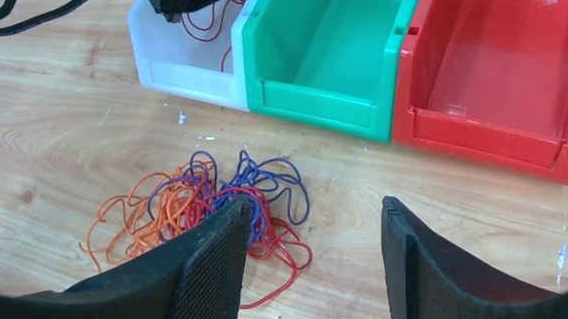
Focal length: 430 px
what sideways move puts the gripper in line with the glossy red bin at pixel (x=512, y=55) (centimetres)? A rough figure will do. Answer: Estimate: 15cm right.
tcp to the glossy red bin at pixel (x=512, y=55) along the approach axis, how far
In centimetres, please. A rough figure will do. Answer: Something like 19cm.
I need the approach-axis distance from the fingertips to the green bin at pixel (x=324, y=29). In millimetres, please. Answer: Something like 263mm.
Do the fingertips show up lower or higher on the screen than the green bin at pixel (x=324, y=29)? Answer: In the photo, the fingertips appear lower than the green bin at pixel (x=324, y=29).
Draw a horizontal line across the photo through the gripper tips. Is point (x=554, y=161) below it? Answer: No.
